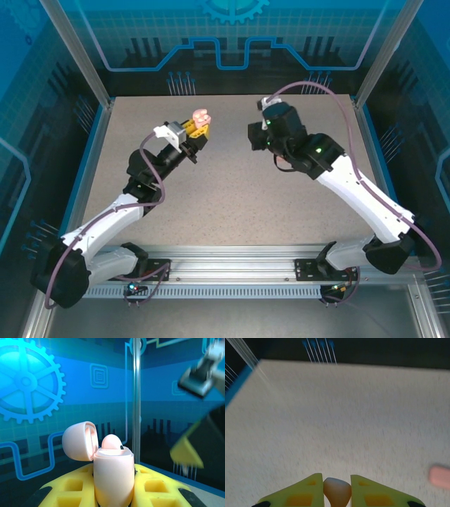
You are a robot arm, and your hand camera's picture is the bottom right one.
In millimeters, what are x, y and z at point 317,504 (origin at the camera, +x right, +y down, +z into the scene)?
(-8, 30, 62)

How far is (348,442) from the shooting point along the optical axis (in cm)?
47.7

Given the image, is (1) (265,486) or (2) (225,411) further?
(2) (225,411)

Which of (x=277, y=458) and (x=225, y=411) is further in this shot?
(x=225, y=411)

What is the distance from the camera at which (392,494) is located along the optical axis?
6.8 cm

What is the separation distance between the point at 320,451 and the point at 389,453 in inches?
7.47

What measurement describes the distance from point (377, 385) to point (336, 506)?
0.52 meters

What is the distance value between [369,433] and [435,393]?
237mm

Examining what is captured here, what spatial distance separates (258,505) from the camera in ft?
0.20

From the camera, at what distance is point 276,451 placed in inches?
20.00

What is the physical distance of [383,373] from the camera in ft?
1.92

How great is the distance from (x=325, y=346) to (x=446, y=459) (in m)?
0.52

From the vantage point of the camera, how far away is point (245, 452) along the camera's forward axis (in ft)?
1.73

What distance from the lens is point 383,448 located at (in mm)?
450

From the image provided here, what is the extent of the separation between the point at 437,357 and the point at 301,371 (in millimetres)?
483

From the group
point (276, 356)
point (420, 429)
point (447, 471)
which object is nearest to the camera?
point (447, 471)

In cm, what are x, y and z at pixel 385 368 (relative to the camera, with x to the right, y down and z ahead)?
(17.0, -19.1, 59.4)

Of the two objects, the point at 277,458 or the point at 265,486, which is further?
the point at 277,458

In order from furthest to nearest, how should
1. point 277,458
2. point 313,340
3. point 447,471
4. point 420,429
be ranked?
point 313,340 → point 277,458 → point 420,429 → point 447,471

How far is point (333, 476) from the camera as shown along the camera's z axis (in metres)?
0.44

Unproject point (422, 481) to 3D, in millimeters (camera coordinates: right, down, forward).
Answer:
(198, 138, 390)

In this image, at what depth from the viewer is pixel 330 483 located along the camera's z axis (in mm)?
89

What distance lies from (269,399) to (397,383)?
463 mm
